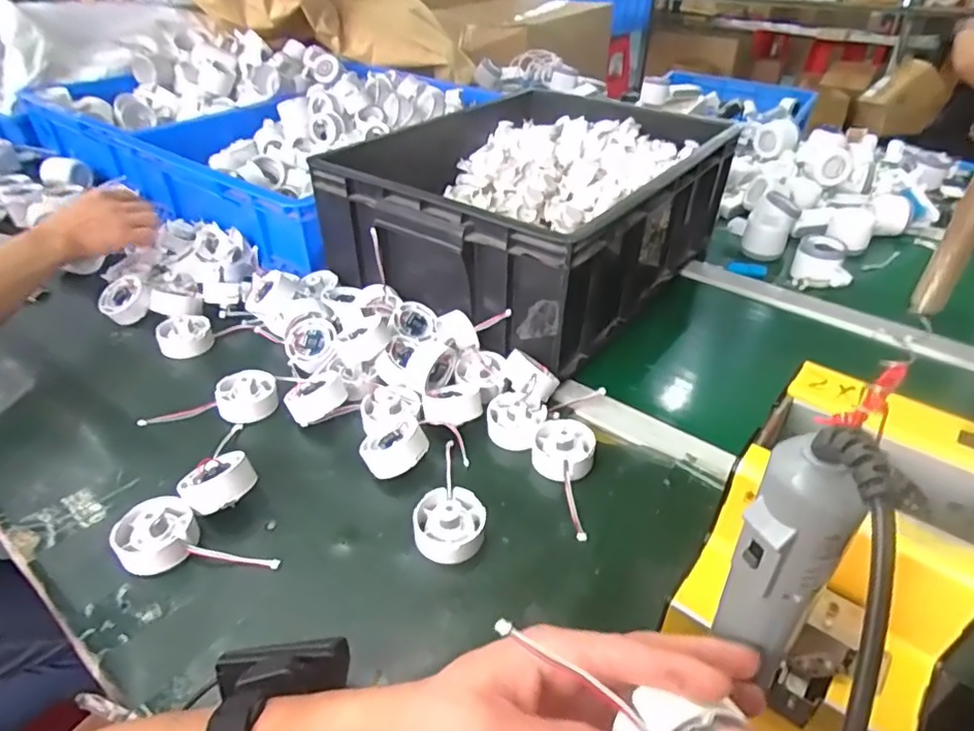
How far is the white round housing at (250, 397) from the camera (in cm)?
58.4
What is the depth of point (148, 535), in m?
0.44
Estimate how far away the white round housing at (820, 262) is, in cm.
79.8
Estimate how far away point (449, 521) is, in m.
0.45
